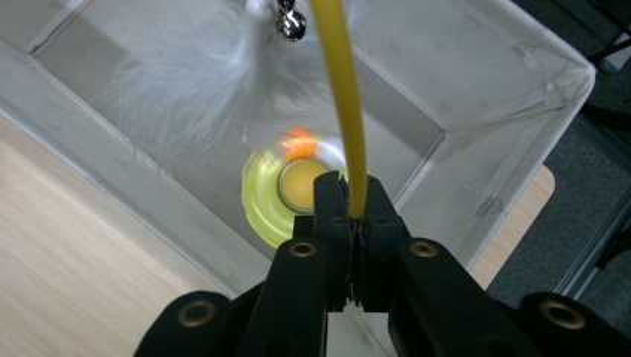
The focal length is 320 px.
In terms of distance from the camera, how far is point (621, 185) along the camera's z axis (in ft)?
3.671

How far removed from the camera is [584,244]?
109.8 centimetres

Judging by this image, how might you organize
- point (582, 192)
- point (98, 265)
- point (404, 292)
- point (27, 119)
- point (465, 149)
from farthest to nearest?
point (582, 192)
point (98, 265)
point (465, 149)
point (27, 119)
point (404, 292)

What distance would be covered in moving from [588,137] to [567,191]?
0.680 feet

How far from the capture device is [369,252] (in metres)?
0.081

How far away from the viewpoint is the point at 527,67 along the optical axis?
259mm

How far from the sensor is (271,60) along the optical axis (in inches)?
15.73

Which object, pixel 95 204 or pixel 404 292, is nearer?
pixel 404 292

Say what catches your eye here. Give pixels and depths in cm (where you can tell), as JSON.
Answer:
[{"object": "thin yellow wand", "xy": [338, 73]}, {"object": "white feather", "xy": [201, 82], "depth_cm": 39.2}, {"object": "small bell", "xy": [292, 26]}]

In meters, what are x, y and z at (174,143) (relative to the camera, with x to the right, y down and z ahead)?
(-0.167, -0.041, 0.385)

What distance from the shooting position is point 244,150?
391 mm

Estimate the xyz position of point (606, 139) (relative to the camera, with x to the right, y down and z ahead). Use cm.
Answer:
(102.3, -13.7, 112.7)

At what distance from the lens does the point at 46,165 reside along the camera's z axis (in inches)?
14.93

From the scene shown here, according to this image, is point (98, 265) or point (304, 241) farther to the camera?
point (98, 265)

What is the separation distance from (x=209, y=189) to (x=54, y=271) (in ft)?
0.651

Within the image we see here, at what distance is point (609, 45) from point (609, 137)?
327 mm

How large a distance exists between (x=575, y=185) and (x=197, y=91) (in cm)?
126.9

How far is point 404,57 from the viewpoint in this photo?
1.190 ft
